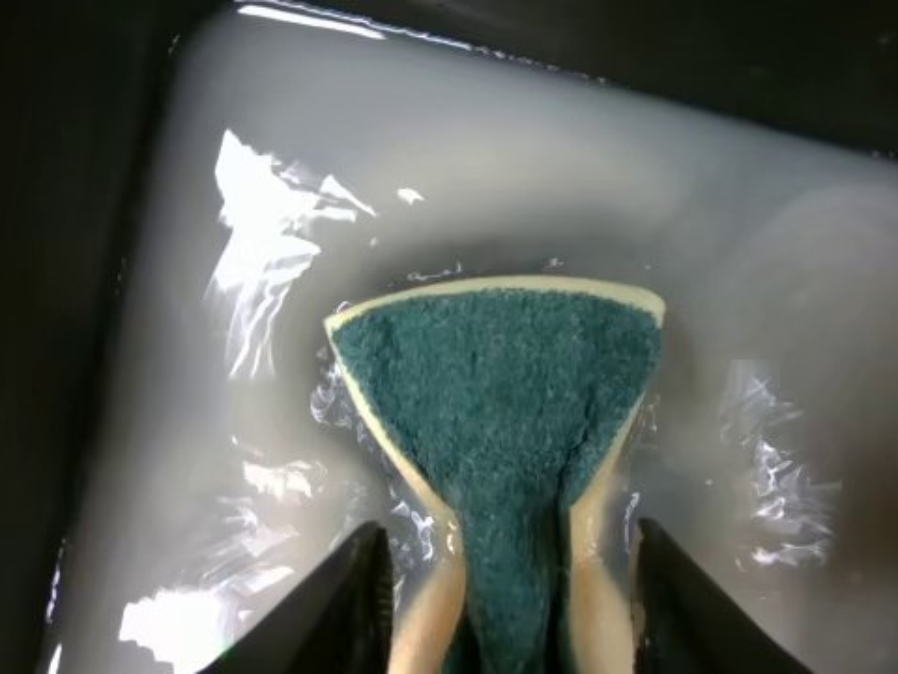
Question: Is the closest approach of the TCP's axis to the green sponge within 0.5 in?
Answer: No.

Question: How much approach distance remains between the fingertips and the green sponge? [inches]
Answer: 0.2 in.

